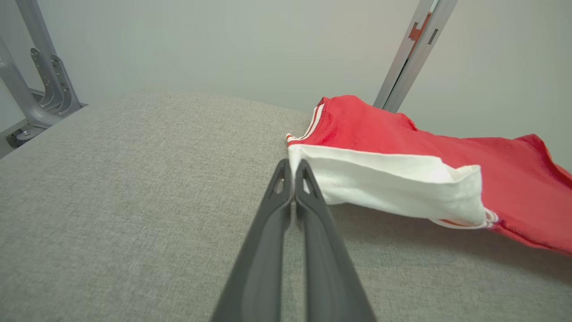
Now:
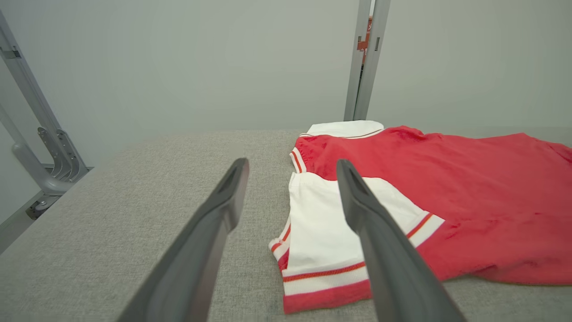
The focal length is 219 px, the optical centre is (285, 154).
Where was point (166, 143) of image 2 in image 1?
[169, 100]
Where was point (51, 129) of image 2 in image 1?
[46, 52]
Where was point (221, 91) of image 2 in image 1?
[242, 50]
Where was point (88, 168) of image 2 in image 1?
[81, 104]
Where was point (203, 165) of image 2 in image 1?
[210, 140]
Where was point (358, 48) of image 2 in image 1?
[410, 36]
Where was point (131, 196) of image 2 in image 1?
[112, 163]
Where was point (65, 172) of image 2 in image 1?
[55, 104]
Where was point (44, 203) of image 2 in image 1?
[26, 133]
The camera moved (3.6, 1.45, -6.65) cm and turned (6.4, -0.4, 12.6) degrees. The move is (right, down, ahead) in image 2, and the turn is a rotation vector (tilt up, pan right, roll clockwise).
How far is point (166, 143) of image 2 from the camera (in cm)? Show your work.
In image 1: (169, 100)
Lens distortion: small
With the camera's turn undone = (169, 100) rotated by (-6.4, 0.4, -12.6) degrees = (166, 151)
Parallax in y = 151 - 143 = 8 px, too small to triangulate
Depth by eye: about 38.3 cm
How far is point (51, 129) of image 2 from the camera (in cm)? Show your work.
In image 1: (46, 52)
Lens distortion: too large to triangulate
Depth by eye: about 71.6 cm
